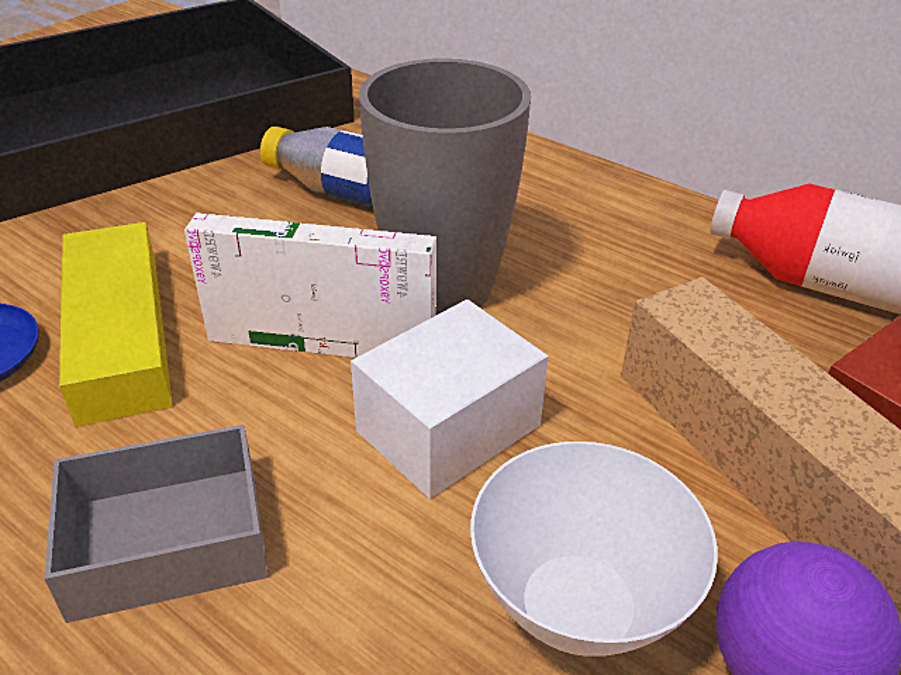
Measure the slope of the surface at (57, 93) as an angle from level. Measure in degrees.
2
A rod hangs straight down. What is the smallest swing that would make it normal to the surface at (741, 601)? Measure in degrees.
61
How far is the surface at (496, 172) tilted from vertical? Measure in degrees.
3
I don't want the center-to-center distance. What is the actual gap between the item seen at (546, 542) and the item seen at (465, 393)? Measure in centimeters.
3.8
